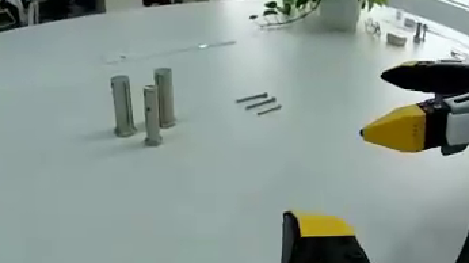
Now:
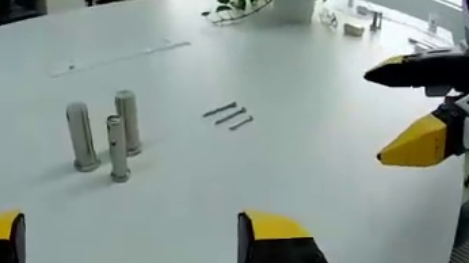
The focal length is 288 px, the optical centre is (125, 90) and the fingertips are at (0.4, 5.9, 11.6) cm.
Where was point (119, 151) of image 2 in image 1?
[152, 119]
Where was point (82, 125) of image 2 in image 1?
[123, 95]
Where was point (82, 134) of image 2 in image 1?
[123, 103]
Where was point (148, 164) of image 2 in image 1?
[180, 135]
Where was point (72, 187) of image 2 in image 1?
[110, 149]
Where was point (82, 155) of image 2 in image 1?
[121, 122]
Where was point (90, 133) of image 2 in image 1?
[130, 103]
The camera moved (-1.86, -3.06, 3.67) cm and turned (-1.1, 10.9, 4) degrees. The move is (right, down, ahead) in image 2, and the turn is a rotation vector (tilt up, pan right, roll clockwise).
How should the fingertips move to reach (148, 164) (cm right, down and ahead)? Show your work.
In image 1: (180, 135)
Lens distortion: small
With the camera's turn undone = (180, 135) rotated by (1.1, -10.9, -4) degrees = (127, 127)
Parallax in y = 127 - 164 = -37 px
Pixels from centre = 127 - 90 = 37 px
Depth = (focal length × move down - pixels from centre × move ahead) / parallax = (288 × (-3.06) - 37 × 3.67) / (-37) = (-881.28 - 135.79) / (-37) = -1017.07 / (-37) = 27.5 cm
Right of the camera ≈ 2.3 cm
Down from the camera ≈ 7.3 cm
From the fingertips = (right, down, depth) - fingertips = (2.3, 7.3, 27.5) - (0.4, 5.9, 11.6) = (1.9, 1.4, 15.9) cm
Between the fingers? no
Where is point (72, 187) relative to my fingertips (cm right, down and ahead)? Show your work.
In image 1: (110, 149)
Lens distortion: too large to triangulate
Depth ≈ 24.7 cm
Right of the camera ≈ -4.8 cm
Down from the camera ≈ 8.8 cm
From the fingertips = (right, down, depth) - fingertips = (-4.8, 8.8, 24.7) - (0.4, 5.9, 11.6) = (-5.2, 2.9, 13.1) cm
Between the fingers? no
